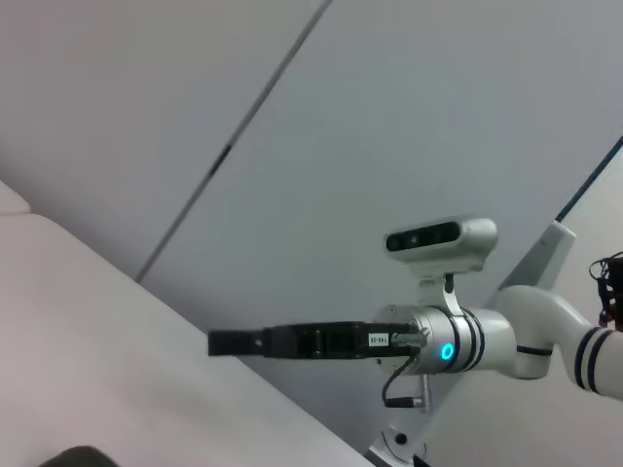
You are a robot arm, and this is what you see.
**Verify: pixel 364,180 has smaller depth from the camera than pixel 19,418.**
no

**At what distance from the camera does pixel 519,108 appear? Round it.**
72cm

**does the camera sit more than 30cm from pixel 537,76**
yes

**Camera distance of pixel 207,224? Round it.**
78cm

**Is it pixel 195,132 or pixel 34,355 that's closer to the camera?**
pixel 34,355

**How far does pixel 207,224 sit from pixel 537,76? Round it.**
45cm

